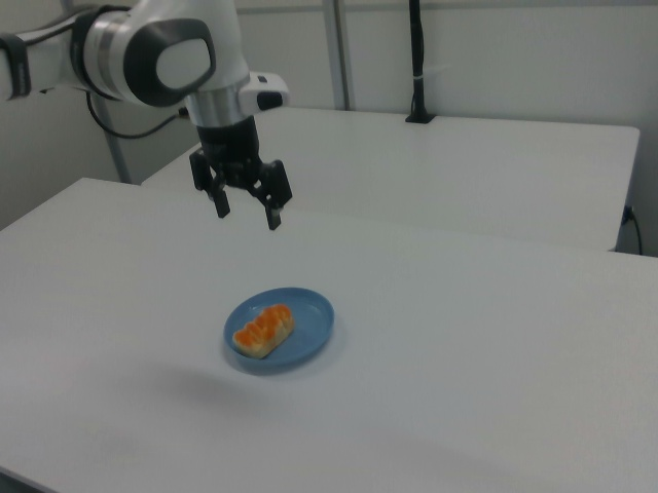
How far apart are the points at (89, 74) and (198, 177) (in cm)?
23.0
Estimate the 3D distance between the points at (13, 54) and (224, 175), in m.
0.292
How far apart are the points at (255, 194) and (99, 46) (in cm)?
27.0
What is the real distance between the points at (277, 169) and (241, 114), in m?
0.089
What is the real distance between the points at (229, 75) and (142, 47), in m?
0.126
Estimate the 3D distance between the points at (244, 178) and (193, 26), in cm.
21.8
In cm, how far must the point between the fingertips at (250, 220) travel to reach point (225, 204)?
4.7
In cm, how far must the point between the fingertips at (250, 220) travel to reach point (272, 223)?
5.1
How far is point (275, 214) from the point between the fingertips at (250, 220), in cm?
6.1
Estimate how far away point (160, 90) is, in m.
0.671
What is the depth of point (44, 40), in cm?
68.4
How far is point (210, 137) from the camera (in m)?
0.795
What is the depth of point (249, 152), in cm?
81.8
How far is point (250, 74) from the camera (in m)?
0.809
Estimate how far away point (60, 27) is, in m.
0.713
